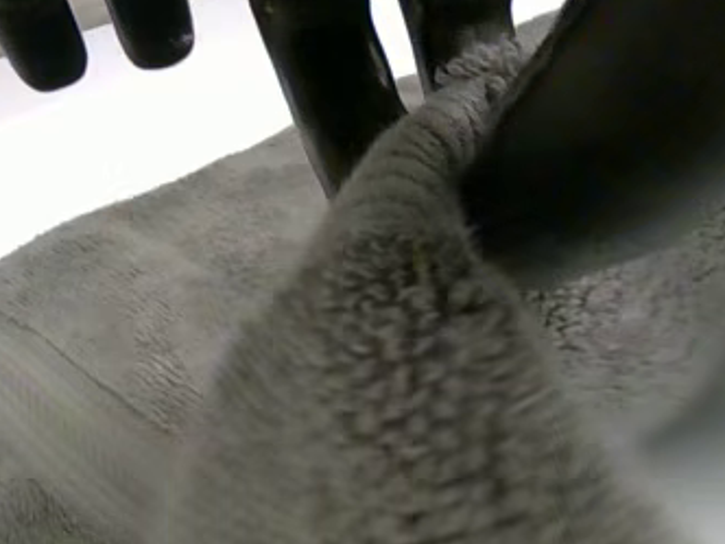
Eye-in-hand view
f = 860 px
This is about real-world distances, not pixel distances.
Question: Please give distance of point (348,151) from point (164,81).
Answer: 48.7 centimetres

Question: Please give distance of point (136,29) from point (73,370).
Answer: 15.8 centimetres

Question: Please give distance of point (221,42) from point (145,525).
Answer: 50.1 centimetres

